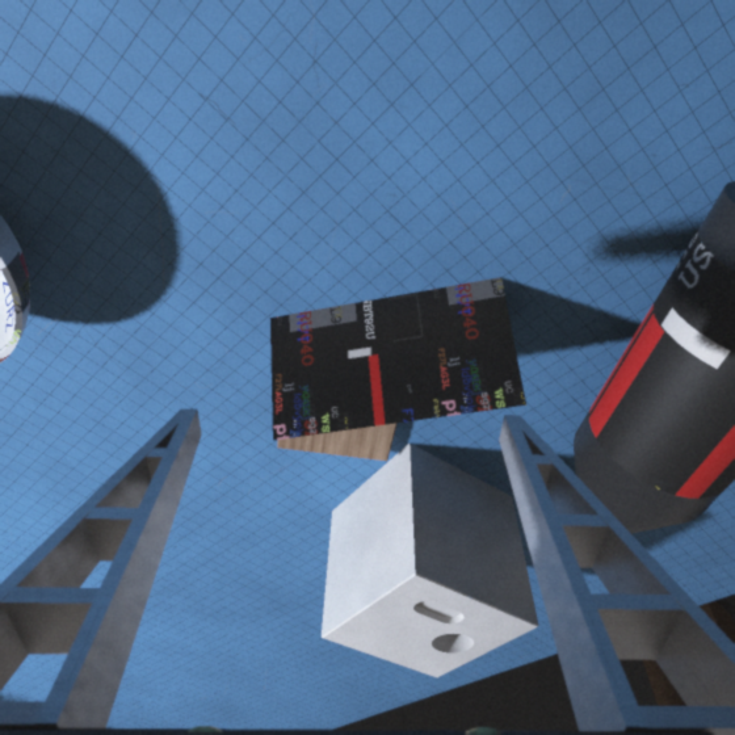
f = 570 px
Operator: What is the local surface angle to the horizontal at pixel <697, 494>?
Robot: About 7°
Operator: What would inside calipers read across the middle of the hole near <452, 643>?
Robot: About 1.9 cm
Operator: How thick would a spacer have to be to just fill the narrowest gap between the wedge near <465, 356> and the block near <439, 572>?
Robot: About 6.0 cm
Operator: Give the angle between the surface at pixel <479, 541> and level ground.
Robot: About 90°
